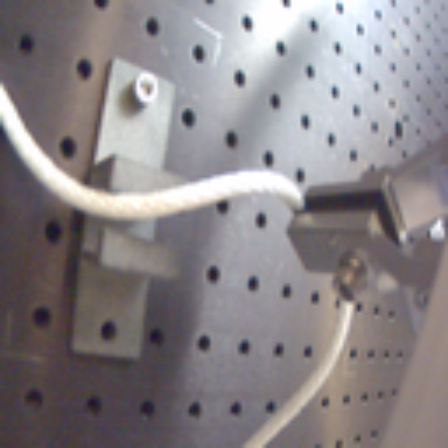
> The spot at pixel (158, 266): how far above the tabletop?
2.9 centimeters
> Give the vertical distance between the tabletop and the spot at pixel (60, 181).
2.1 centimeters
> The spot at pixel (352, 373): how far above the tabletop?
0.0 centimeters
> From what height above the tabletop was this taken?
14.2 centimeters
